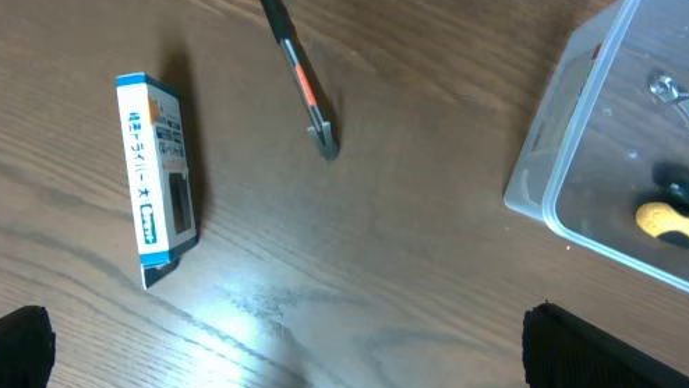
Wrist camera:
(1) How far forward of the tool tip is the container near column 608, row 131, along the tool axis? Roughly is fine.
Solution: 28 centimeters
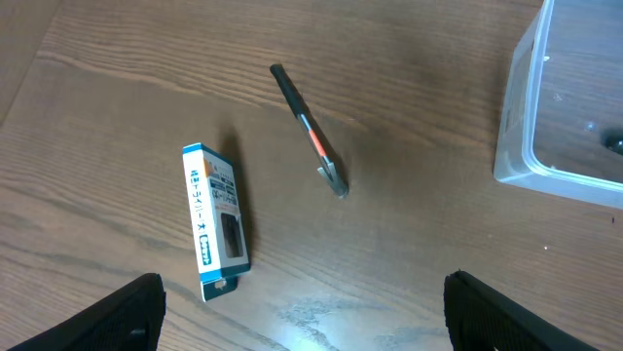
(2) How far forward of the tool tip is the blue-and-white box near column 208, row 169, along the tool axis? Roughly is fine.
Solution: 21 centimeters
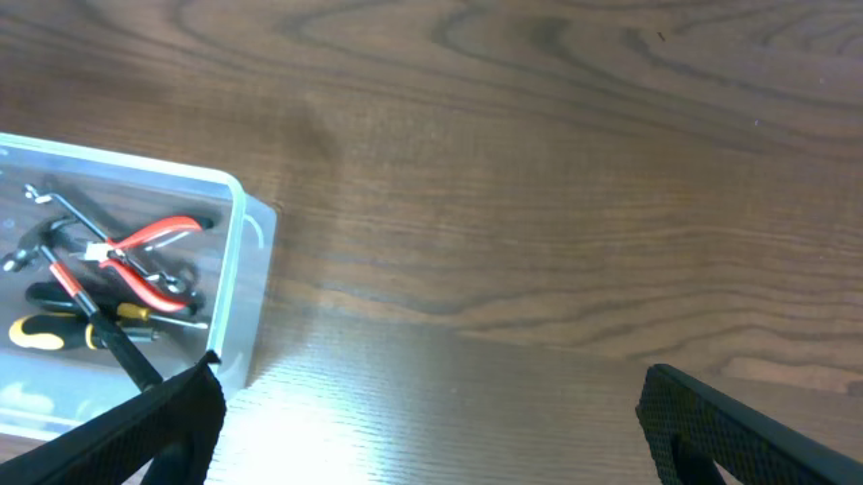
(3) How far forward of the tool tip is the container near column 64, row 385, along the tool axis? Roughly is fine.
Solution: 21 centimeters
